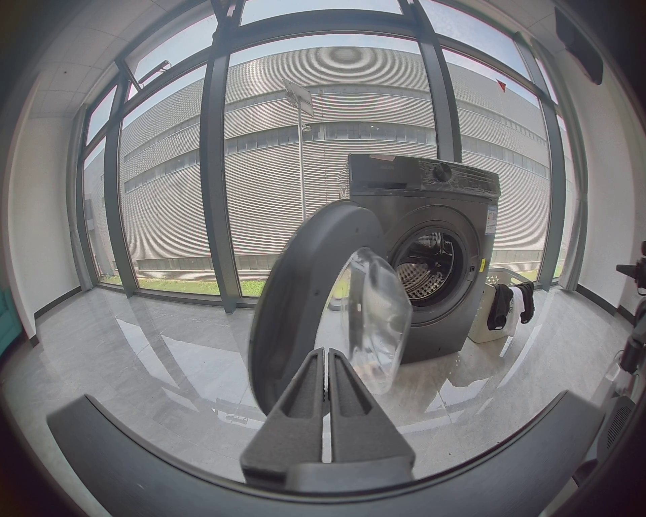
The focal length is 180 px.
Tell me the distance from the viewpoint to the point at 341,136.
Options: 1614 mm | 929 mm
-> 929 mm
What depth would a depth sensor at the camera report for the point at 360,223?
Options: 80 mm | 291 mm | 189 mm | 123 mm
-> 291 mm
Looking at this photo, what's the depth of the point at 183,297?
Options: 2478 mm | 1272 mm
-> 1272 mm
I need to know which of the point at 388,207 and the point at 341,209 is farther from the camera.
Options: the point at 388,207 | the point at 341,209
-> the point at 388,207
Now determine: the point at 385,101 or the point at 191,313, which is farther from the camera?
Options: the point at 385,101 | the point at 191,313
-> the point at 191,313
